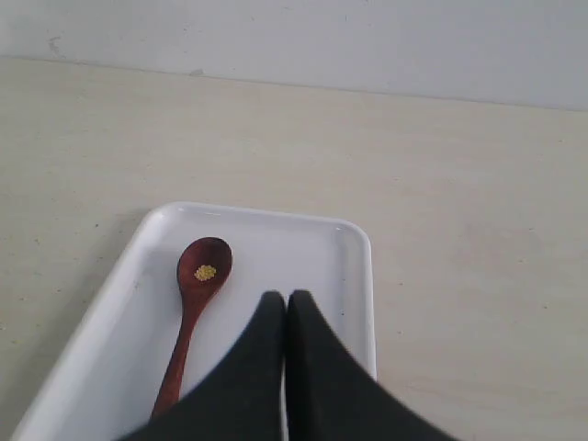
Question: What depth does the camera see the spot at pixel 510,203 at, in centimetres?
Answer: 46.6cm

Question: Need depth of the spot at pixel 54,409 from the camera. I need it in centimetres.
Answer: 26.7cm

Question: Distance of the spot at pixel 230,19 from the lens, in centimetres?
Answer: 64.4cm

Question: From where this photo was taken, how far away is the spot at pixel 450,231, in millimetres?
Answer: 425mm

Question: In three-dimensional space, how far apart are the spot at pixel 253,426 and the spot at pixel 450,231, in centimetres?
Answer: 39.5cm

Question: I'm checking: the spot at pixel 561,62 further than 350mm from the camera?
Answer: yes

